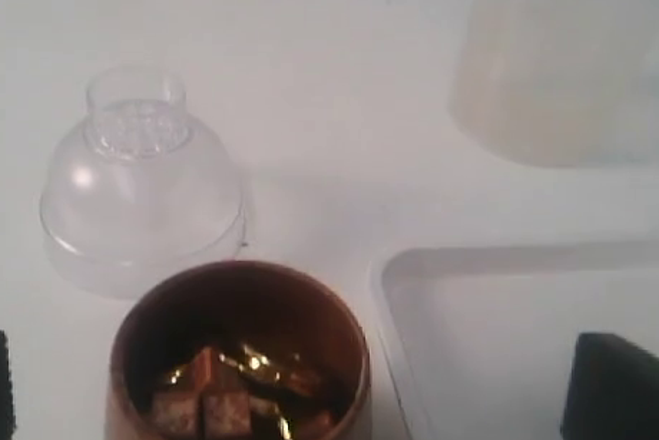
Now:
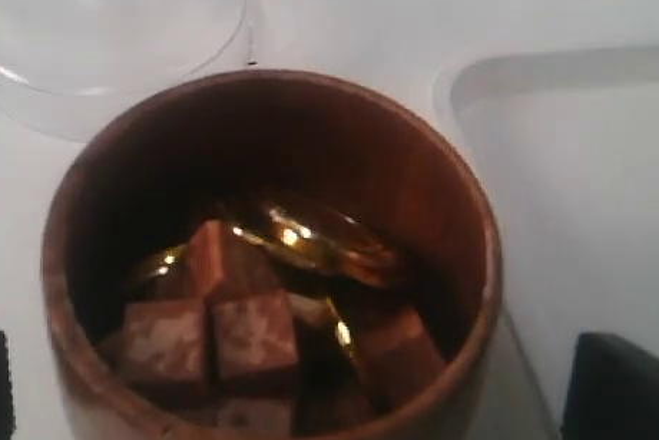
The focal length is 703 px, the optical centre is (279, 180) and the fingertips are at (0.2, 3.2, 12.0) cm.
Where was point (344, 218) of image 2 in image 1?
[294, 355]
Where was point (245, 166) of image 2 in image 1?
[230, 317]
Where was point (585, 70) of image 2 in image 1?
[486, 262]
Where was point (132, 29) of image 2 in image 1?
[159, 221]
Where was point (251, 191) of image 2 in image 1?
[234, 335]
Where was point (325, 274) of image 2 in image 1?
[275, 387]
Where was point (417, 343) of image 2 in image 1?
[325, 428]
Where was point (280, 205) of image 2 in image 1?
[250, 343]
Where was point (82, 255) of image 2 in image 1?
[129, 364]
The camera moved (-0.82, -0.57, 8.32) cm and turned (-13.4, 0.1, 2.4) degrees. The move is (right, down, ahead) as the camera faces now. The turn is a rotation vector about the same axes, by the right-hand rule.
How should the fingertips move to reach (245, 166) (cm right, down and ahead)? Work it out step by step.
Same point in image 1: (230, 317)
Lens distortion: small
Corrected for the turn = (230, 317) rotated by (13.4, -0.1, -2.4) degrees = (232, 153)
Parallax in x = 232 - 245 = -13 px
Pixels from centre = 232 - 279 = -47 px
Depth = (focal length * move right - pixels from centre * move ahead) / parallax = (703 * (-0.82) - (-47) * 8.32) / (-13) = (-576.46 - (-391.04)) / (-13) = -185.42 / (-13) = 14.3 cm
Right of the camera = (x - centre x) * depth / focal length = (245 - 279) * 14.3 / 703 = -0.7 cm
Down from the camera = (y - centre y) * depth / focal length = (166 - 180) * 14.3 / 703 = -0.3 cm
From the fingertips = (right, down, depth) - fingertips = (-0.7, -0.3, 14.3) - (0.2, 3.2, 12.0) = (-0.9, -3.5, 2.3) cm
Is that point where the fingertips would close? no
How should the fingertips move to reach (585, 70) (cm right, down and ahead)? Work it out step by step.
Same point in image 1: (486, 262)
Lens distortion: small
Corrected for the turn = (486, 262) rotated by (13.4, -0.1, -2.4) degrees = (485, 88)
Parallax in x = 485 - 585 = -100 px
Pixels from centre = 485 - 279 = 206 px
Depth = (focal length * move right - pixels from centre * move ahead) / parallax = (703 * (-0.82) - 206 * 8.32) / (-100) = (-576.46 - 1713.92) / (-100) = -2290.38 / (-100) = 22.9 cm
Right of the camera = (x - centre x) * depth / focal length = (585 - 279) * 22.9 / 703 = 10.0 cm
Down from the camera = (y - centre y) * depth / focal length = (70 - 180) * 22.9 / 703 = -3.6 cm
From the fingertips = (right, down, depth) - fingertips = (10.0, -3.6, 22.9) - (0.2, 3.2, 12.0) = (9.8, -6.8, 10.9) cm
Is that point where the fingertips would close? no
